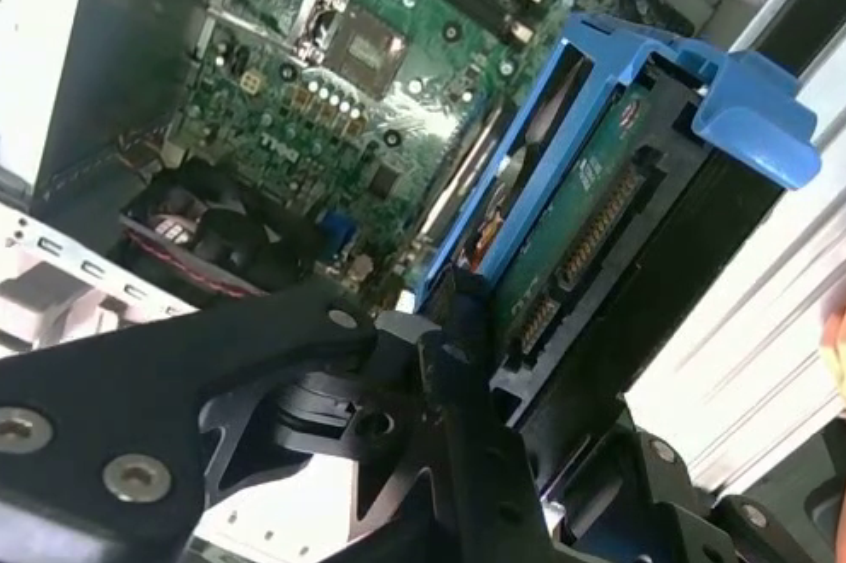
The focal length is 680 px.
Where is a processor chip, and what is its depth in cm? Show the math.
Position in the image: (367, 53)
Edges: (336, 33), (397, 71)
Size in the image = √((397 − 336)² + (71 − 33)²) = 72 px
True size ≈ 4.1 cm
Distance = focal length × true size ÷ size in the image = 680 × 4.1 ÷ 72 = 38.7 cm
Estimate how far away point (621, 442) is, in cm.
12.7
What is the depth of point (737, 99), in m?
0.100
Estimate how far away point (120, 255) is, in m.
0.335
